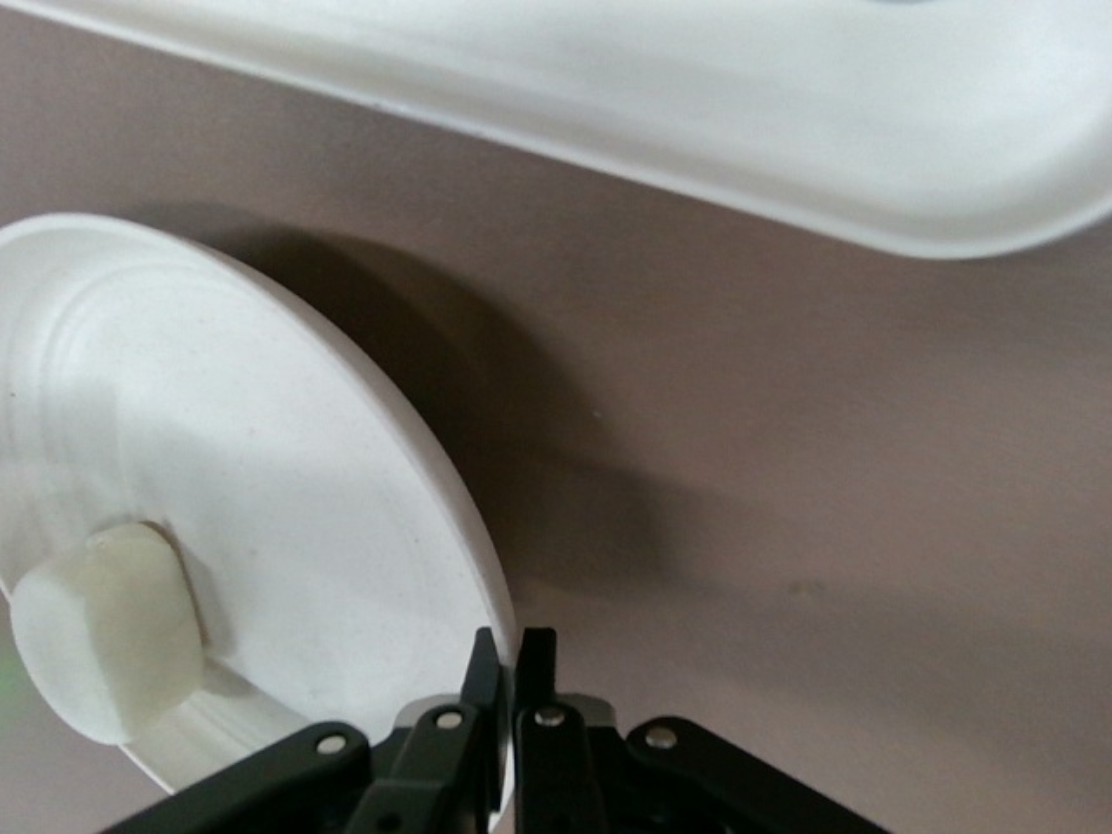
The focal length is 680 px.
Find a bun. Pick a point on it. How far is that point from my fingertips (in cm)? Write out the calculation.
Where the fingertips would meet: pixel (515, 664), depth ≈ 16.4 cm
Bun: pixel (108, 635), depth ≈ 20.0 cm
Forward = object depth - fingertip depth = 20.0 - 16.4 = 3.6 cm
Right of the fingertips ≈ -12.5 cm
Down from the fingertips ≈ 0.5 cm
Total distance = sqrt(forward^2 + right^2 + down^2) = sqrt(3.6^2 + (-12.5)^2 + 0.5^2) = 13.0 cm
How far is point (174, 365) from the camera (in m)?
0.186
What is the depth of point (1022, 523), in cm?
13.8
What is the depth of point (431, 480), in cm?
14.3
